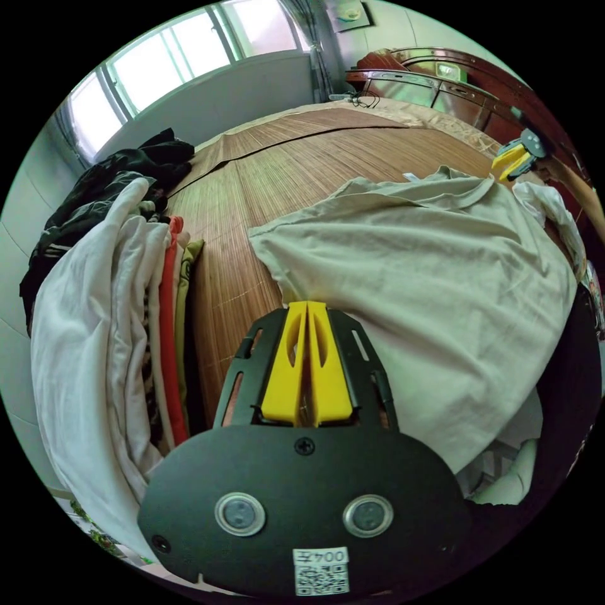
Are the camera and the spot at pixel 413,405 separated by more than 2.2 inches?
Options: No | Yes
Yes
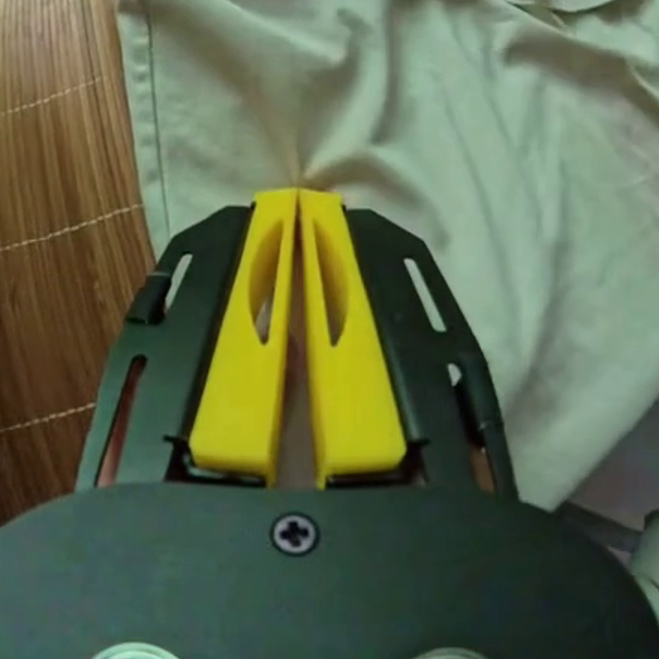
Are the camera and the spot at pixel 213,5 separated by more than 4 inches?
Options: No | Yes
Yes
